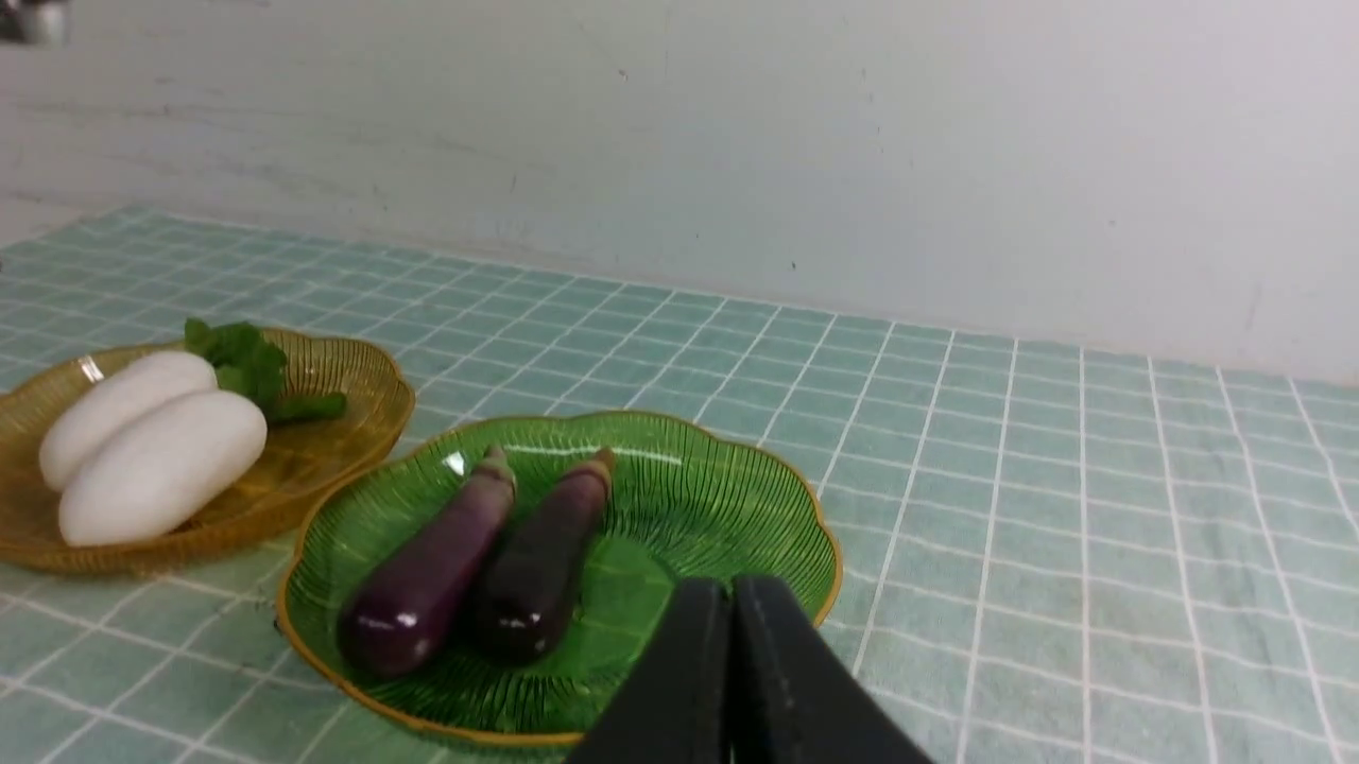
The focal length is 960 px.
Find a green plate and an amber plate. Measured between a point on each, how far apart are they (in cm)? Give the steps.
Green plate: pixel (715, 510), depth ≈ 52.1 cm
Amber plate: pixel (319, 452), depth ≈ 57.8 cm
Difference across the image ≈ 23.8 cm
Depth difference = 57.8 - 52.1 = 5.7 cm
Total distance = sqrt(difference across the image^2 + depth difference^2) = sqrt(23.8^2 + 5.7^2) = 24.5 cm
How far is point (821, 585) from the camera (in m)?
0.433
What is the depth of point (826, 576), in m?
0.434
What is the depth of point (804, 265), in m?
0.801
